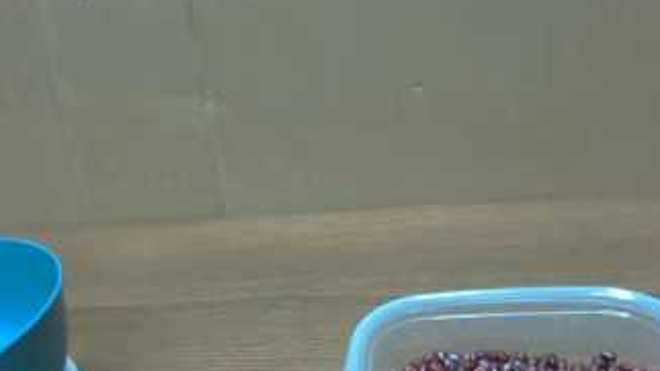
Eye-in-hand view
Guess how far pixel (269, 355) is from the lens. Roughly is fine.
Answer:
0.43 m
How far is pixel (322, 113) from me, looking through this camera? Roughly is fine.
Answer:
0.61 m
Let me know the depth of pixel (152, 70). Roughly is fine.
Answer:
0.61 m
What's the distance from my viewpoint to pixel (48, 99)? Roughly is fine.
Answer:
0.63 m
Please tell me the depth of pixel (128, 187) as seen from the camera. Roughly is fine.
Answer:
0.65 m
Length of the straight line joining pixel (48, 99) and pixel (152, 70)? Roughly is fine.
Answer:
0.11 m
